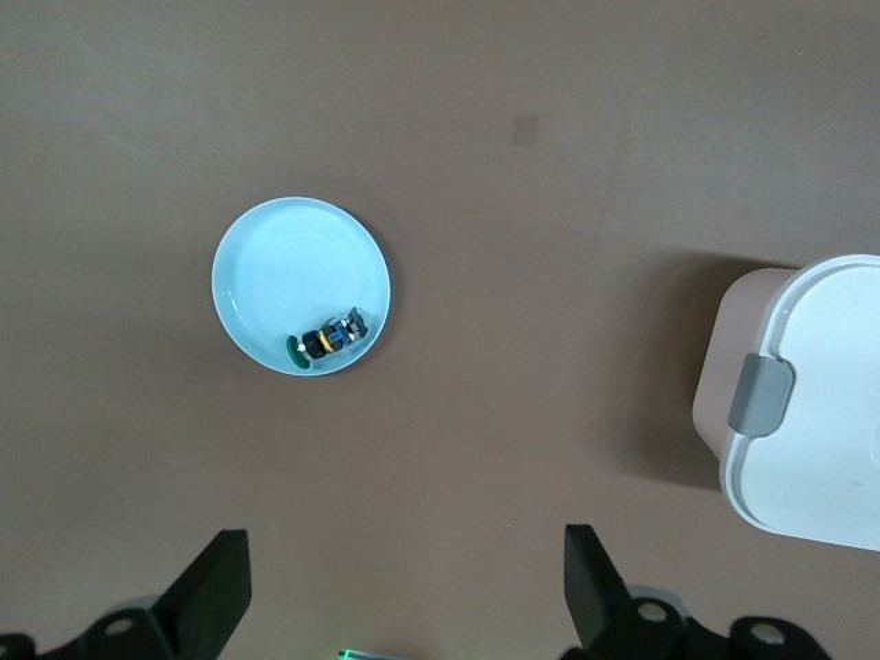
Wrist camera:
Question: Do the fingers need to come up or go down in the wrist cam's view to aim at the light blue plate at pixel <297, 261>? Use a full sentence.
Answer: Going by the hand-eye camera, the hand must shift toward the light blue plate at pixel <297, 261> up.

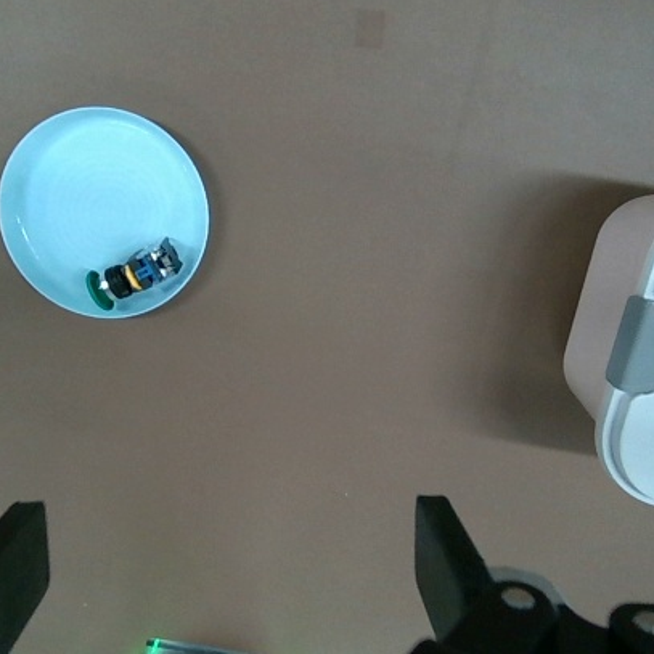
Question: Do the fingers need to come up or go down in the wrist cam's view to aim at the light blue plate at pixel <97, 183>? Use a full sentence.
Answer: Going by the hand-eye camera, the hand must shift toward the light blue plate at pixel <97, 183> up.

